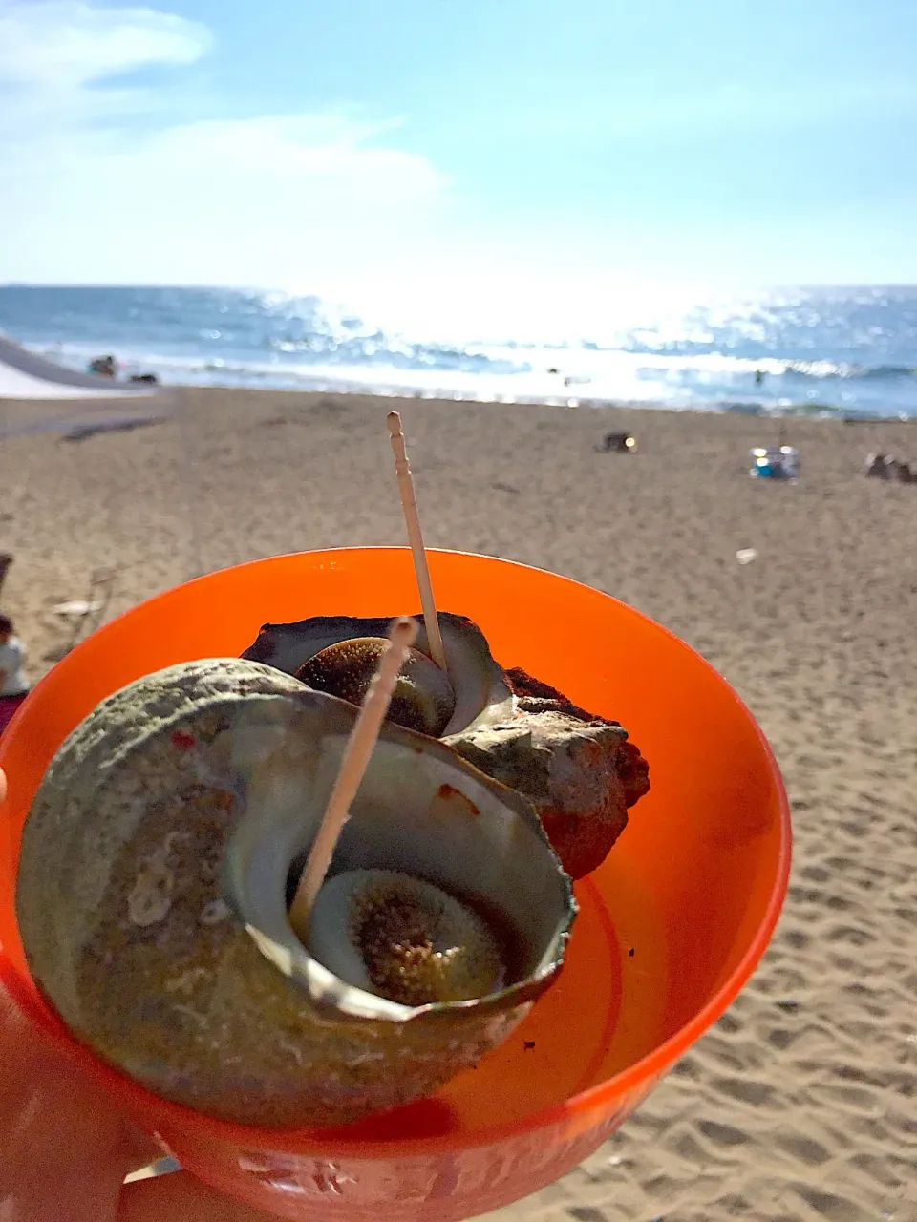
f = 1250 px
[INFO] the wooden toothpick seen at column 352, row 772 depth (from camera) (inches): 6.7
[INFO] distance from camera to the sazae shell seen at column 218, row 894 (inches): 7.2
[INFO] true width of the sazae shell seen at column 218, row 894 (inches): 3.2
